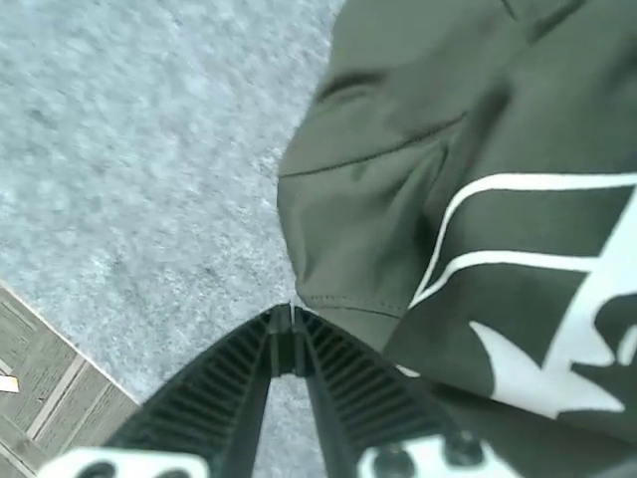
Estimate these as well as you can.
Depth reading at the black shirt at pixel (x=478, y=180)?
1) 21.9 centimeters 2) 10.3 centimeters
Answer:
2
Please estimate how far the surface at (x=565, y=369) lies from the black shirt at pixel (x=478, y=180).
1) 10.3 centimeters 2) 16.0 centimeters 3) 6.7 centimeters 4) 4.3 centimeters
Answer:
4
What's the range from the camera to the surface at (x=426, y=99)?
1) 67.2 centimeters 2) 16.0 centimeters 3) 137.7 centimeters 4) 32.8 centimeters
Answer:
2
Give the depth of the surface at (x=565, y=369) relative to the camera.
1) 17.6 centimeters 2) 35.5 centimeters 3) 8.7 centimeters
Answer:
3
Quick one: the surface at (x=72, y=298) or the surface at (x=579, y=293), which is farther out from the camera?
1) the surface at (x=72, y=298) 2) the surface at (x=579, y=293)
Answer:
1
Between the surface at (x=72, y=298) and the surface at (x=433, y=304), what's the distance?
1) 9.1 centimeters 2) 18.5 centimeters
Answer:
2
